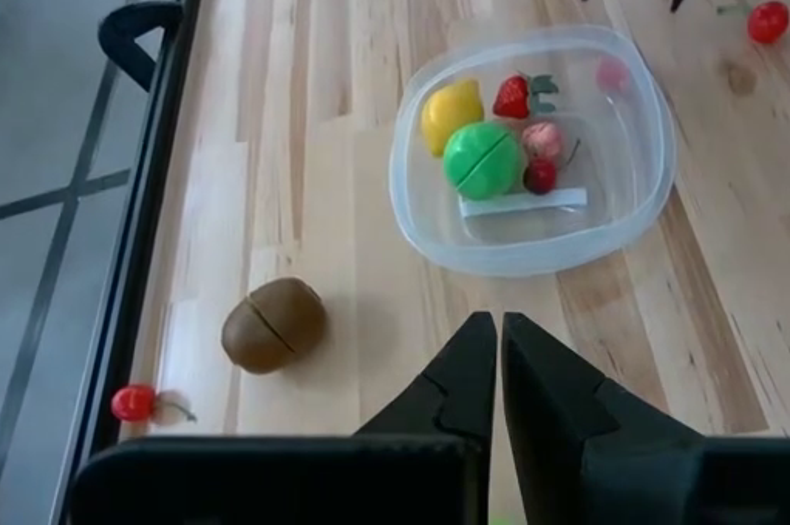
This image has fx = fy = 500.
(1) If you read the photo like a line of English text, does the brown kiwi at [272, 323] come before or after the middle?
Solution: Before
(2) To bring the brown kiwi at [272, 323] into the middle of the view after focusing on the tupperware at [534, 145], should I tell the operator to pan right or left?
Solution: Left
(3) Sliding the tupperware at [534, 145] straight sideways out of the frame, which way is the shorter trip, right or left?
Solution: Right
